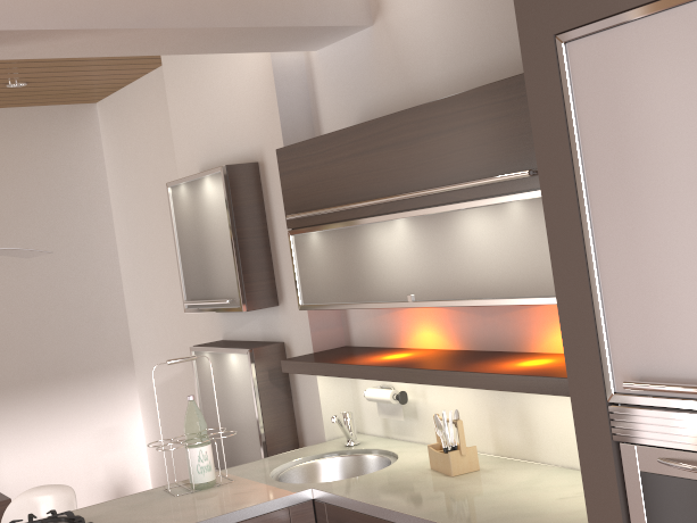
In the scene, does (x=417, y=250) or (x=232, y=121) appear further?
(x=232, y=121)

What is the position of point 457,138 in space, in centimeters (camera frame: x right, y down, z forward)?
(30, -34, 281)

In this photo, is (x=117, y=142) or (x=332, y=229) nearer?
(x=332, y=229)

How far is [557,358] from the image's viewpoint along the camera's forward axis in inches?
116

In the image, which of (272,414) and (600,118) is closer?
(600,118)

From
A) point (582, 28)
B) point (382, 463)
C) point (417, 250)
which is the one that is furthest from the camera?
point (382, 463)

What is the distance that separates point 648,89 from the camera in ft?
6.22

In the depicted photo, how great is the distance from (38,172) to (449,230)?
3.65 m

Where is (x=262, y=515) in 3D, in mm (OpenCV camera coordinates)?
(-271, 796, 3180)

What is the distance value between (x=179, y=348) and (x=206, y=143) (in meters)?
1.42

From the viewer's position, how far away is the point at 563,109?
6.80 ft

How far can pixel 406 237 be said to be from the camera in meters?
3.09

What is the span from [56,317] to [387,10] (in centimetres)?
322

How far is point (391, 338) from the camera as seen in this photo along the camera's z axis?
3773 millimetres

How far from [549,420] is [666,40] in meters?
1.55

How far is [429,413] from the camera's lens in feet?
11.9

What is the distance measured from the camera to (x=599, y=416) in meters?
2.11

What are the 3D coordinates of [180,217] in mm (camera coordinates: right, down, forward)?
(-751, -196, 4488)

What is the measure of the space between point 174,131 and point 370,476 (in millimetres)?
2185

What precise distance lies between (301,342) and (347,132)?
3.57ft

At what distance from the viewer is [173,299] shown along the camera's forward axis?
215 inches

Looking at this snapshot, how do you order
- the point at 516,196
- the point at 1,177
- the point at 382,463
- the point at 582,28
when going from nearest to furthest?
the point at 582,28 < the point at 516,196 < the point at 382,463 < the point at 1,177

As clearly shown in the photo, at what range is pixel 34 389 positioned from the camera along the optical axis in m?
5.79
